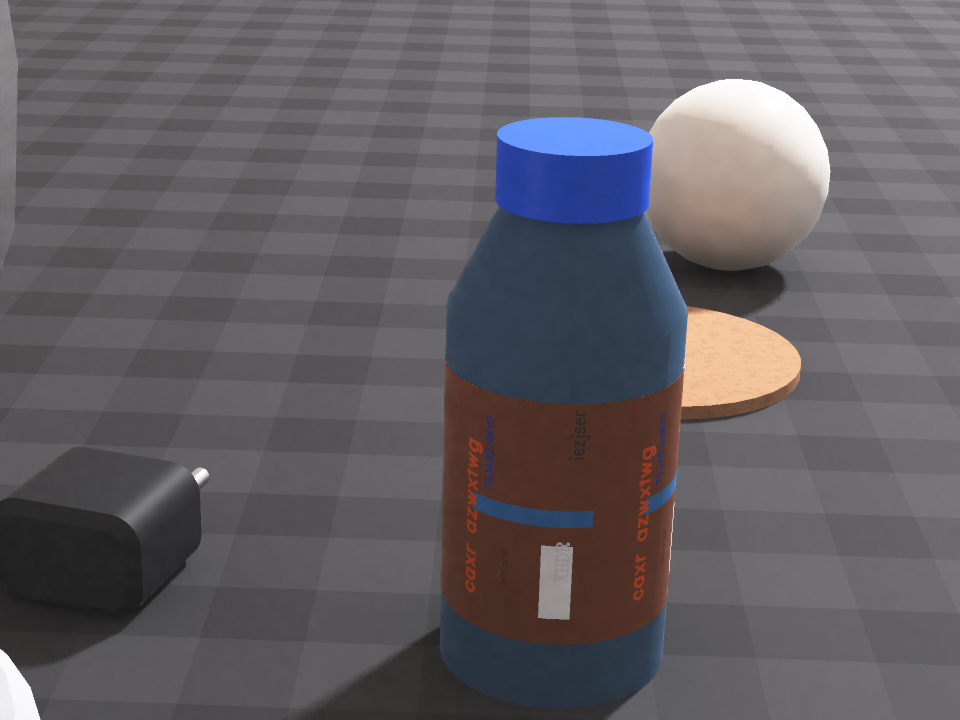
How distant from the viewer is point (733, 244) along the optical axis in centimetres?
58.9

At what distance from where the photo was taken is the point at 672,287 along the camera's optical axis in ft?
1.110

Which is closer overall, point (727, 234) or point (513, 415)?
point (513, 415)

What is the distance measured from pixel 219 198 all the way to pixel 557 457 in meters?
0.381

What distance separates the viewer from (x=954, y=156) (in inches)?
30.56

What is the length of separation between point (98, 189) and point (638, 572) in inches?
15.99

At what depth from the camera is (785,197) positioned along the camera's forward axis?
58.1 cm

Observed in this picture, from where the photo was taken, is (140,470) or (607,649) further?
(140,470)

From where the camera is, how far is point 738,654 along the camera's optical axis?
374 millimetres

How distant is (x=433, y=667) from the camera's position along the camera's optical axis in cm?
36.6

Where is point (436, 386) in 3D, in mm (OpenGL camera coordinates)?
(-13, -8, -510)

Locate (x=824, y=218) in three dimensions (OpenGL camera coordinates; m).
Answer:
(0.135, 0.056, -0.681)

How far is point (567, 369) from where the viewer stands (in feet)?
1.067

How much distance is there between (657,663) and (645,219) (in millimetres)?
96

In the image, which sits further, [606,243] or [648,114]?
[648,114]

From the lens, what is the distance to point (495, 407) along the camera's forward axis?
33.3 centimetres

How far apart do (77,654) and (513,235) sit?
131 mm
